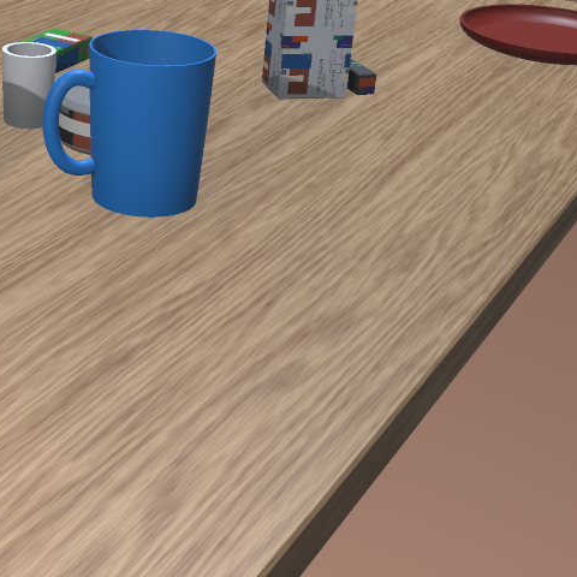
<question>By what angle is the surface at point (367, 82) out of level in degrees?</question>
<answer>90 degrees</answer>
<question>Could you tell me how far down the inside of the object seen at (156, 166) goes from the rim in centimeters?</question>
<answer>9.2 cm</answer>
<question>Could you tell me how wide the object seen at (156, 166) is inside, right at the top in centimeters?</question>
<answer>7.6 cm</answer>
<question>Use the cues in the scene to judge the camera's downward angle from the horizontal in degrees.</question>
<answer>25 degrees</answer>
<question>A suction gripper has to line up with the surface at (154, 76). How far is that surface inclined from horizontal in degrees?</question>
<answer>88 degrees</answer>
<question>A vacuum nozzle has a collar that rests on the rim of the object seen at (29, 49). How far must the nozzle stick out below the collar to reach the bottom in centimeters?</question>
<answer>5.0 cm</answer>
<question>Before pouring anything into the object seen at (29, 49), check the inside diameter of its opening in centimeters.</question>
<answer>3.2 cm</answer>
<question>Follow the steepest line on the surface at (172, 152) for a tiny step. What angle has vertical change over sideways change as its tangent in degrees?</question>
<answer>87 degrees</answer>
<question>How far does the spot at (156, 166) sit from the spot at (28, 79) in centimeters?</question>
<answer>17.6 cm</answer>
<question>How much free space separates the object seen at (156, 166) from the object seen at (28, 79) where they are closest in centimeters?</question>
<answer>10.3 cm</answer>
